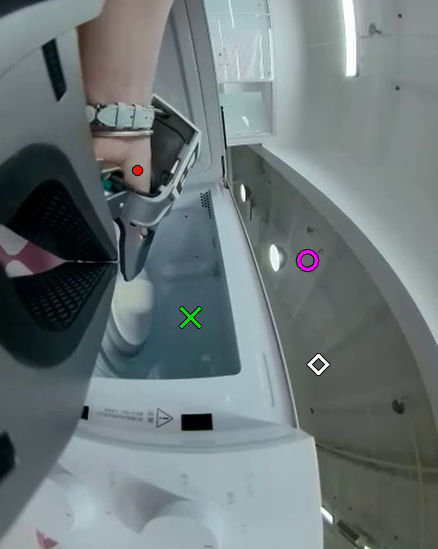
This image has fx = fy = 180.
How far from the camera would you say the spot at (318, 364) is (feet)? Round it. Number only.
14
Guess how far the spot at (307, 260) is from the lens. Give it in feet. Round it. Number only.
13
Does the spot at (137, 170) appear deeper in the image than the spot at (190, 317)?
nope
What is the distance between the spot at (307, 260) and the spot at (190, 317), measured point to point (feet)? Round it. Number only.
14
